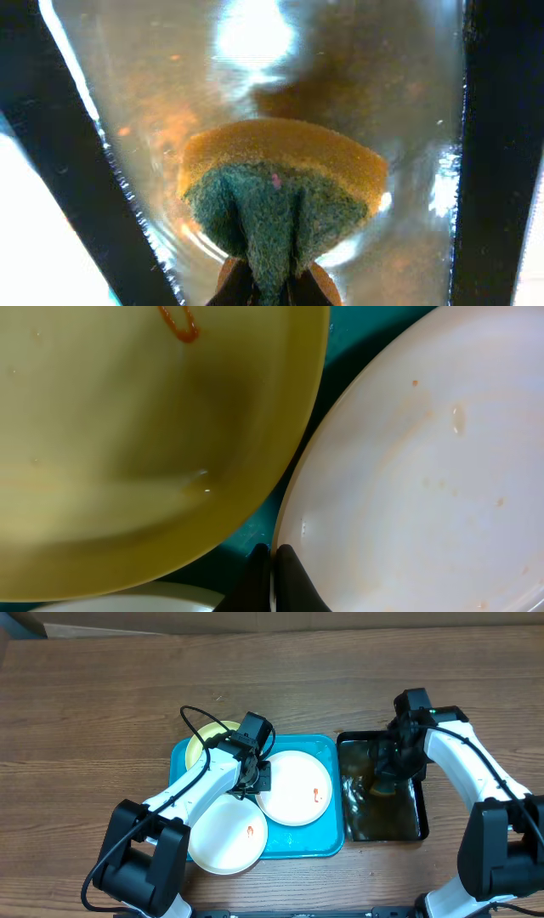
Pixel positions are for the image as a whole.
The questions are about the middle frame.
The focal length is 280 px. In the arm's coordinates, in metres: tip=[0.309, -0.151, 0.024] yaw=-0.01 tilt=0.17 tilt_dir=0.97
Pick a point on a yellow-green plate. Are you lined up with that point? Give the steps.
Yellow-green plate: at (127, 434)
Spot straight below the gripper: (264, 518)
Offset right in the picture ≈ -0.049 m
Offset up in the picture ≈ 0.040 m
Picture right, in the arm's axes = (cos(yaw), sin(yaw)) = (cos(-0.01), sin(-0.01)) = (1.000, -0.010)
Picture up, in the arm's axes = (-sin(yaw), cos(yaw)) = (0.010, 1.000)
Move = offset right * picture right + offset up * picture up = -0.049 * (1.000, -0.010) + 0.040 * (0.010, 1.000) = (-0.049, 0.040) m
Target = tip + move = (0.309, -0.151) + (-0.049, 0.040) = (0.260, -0.111) m
Length of the move = sqrt((-0.049)^2 + 0.040^2) = 0.063 m
Lined up (within 0.02 m)? 0.063 >= 0.02, so no
